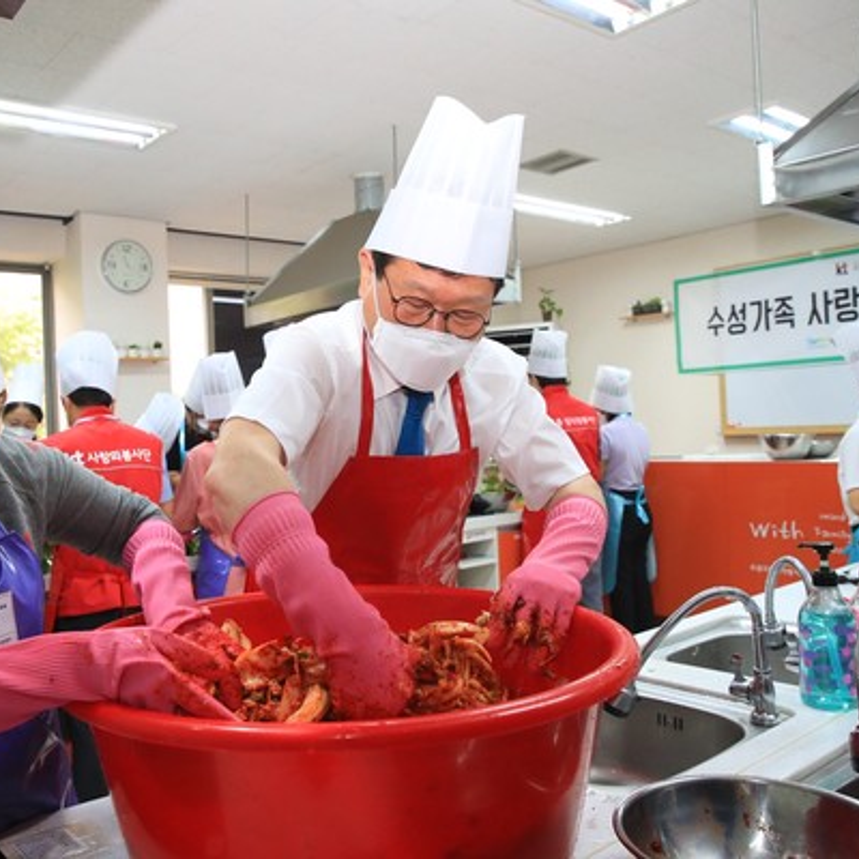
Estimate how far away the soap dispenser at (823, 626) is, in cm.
151.7
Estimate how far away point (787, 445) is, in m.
5.457
